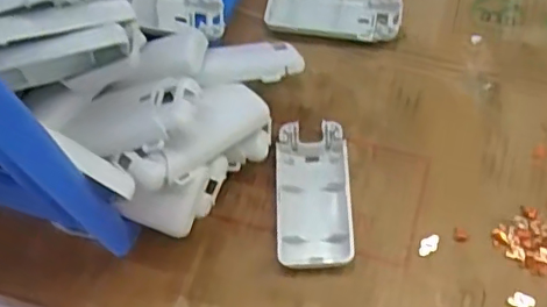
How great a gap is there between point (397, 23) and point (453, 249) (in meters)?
0.166

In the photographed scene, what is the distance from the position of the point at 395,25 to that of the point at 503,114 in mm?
98

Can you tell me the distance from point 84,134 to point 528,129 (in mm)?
279

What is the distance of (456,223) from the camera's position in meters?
0.398

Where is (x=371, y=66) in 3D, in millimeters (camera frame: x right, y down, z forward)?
(69, -61, 452)

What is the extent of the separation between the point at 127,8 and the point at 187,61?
0.167 ft

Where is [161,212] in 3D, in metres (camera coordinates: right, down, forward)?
(-0.061, 0.032, 0.357)

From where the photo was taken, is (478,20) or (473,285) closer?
(473,285)

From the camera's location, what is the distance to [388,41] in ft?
1.491

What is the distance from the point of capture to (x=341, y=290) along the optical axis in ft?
1.266

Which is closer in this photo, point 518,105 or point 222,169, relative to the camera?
point 222,169

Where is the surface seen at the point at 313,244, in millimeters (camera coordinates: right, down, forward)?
(24, 55, 391)

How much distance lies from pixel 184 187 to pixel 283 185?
0.074 metres

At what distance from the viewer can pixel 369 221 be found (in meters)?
0.402

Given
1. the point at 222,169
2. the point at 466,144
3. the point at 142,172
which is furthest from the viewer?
the point at 466,144

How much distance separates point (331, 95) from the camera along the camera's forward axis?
1.457 ft

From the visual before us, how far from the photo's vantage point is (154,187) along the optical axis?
34.9 centimetres

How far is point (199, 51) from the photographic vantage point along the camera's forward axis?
38.8 cm

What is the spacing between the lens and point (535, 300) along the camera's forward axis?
37.1cm

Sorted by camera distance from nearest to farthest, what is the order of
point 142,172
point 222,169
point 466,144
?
1. point 142,172
2. point 222,169
3. point 466,144

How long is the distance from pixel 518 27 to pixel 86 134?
11.98 inches

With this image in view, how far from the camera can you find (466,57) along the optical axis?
449mm

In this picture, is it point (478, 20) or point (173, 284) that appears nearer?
point (173, 284)
